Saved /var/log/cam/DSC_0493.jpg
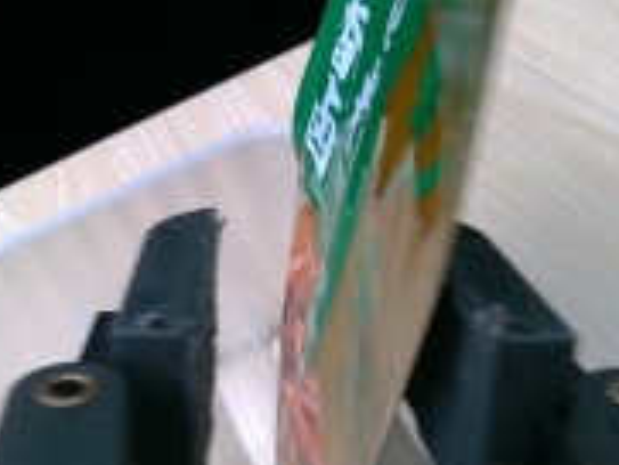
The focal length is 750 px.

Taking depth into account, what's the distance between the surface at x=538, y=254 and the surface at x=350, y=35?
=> 16.2 cm
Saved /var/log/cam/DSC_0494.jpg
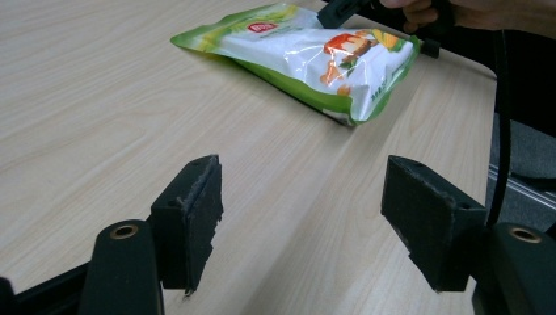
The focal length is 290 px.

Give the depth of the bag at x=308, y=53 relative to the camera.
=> 23.8 cm
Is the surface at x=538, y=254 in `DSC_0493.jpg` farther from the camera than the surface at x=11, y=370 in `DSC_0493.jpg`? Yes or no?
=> yes
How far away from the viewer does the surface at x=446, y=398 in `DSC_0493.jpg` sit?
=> 8.7 cm
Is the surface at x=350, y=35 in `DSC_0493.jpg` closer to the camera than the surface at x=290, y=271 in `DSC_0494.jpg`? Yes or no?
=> no
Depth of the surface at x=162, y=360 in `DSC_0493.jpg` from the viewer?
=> 7.4 cm
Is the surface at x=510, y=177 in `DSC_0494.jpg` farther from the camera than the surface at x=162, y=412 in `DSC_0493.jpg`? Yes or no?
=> yes
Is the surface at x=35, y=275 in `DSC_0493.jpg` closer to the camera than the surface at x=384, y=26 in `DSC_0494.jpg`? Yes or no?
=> yes
